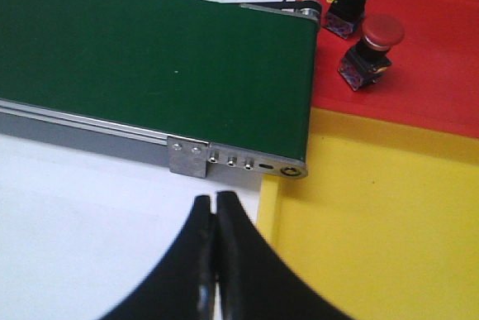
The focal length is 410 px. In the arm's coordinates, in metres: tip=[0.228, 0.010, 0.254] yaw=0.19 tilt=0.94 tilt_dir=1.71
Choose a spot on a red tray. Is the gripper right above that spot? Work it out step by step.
Red tray: at (428, 90)
Where the gripper would land: below the image
Offset right in the image ≈ 0.240 m
Offset up in the image ≈ 0.223 m
Image right, in the arm's axes = (cos(yaw), sin(yaw)) = (cos(0.19), sin(0.19)) = (0.982, 0.189)
Image up, in the arm's axes = (-sin(yaw), cos(yaw)) = (-0.189, 0.982)
Move = offset right × image right + offset up × image up = 0.240 × (0.982, 0.189) + 0.223 × (-0.189, 0.982) = (0.194, 0.264) m
Target = tip + move = (0.228, 0.010) + (0.194, 0.264) = (0.422, 0.274) m
Distance to move = √(0.194² + 0.264²) = 0.328 m
Lined up (within 0.02 m)? 0.328 ≥ 0.02, so no
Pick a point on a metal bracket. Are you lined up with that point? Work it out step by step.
Metal bracket: at (187, 153)
Where the gripper would land: below the image
Offset right in the image ≈ -0.014 m
Offset up in the image ≈ 0.119 m
Image right, in the arm's axes = (cos(yaw), sin(yaw)) = (cos(0.19), sin(0.19)) = (0.982, 0.189)
Image up, in the arm's axes = (-sin(yaw), cos(yaw)) = (-0.189, 0.982)
Move = offset right × image right + offset up × image up = -0.014 × (0.982, 0.189) + 0.119 × (-0.189, 0.982) = (-0.036, 0.114) m
Target = tip + move = (0.228, 0.010) + (-0.036, 0.114) = (0.192, 0.124) m
Distance to move = √((-0.036)² + 0.114²) = 0.120 m
Lined up (within 0.02 m)? 0.120 ≥ 0.02, so no
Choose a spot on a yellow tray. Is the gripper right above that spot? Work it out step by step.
Yellow tray: at (378, 227)
Where the gripper would land: below the image
Offset right in the image ≈ 0.154 m
Offset up in the image ≈ 0.075 m
Image right, in the arm's axes = (cos(yaw), sin(yaw)) = (cos(0.19), sin(0.19)) = (0.982, 0.189)
Image up, in the arm's axes = (-sin(yaw), cos(yaw)) = (-0.189, 0.982)
Move = offset right × image right + offset up × image up = 0.154 × (0.982, 0.189) + 0.075 × (-0.189, 0.982) = (0.137, 0.103) m
Target = tip + move = (0.228, 0.010) + (0.137, 0.103) = (0.365, 0.113) m
Distance to move = √(0.137² + 0.103²) = 0.171 m
Lined up (within 0.02 m)? 0.171 ≥ 0.02, so no
